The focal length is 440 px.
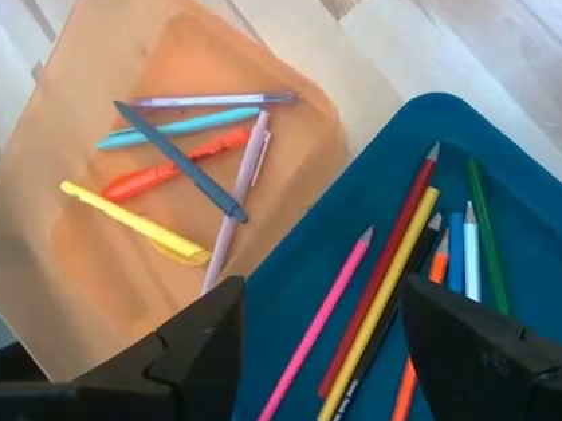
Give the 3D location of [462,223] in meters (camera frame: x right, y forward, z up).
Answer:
(0.101, 0.242, -0.007)

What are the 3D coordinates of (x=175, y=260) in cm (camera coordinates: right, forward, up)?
(-7.9, 32.5, -3.8)

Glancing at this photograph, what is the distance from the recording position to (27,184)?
1.117 feet

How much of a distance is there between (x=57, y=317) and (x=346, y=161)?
0.869 feet

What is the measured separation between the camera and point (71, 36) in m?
0.324

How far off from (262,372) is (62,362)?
14.8cm

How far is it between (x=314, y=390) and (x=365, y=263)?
91 mm

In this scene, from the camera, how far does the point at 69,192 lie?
0.347m

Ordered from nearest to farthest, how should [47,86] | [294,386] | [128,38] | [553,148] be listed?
1. [553,148]
2. [294,386]
3. [47,86]
4. [128,38]

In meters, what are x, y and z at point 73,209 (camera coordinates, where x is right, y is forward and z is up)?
(-0.175, 0.365, 0.001)

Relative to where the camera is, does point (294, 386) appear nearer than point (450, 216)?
No

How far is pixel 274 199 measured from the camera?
0.958 ft

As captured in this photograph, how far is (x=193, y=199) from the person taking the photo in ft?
1.044

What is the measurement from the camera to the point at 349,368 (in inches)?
10.45

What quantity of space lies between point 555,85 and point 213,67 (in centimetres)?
21.2

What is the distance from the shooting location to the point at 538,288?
0.233 metres

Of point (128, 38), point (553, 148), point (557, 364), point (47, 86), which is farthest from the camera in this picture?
point (128, 38)

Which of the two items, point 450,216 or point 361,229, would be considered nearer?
point 450,216

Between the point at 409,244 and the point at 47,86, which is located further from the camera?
the point at 47,86

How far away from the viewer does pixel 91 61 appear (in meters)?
0.349

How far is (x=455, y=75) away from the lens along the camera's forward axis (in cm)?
24.9

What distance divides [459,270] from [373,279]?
0.049m
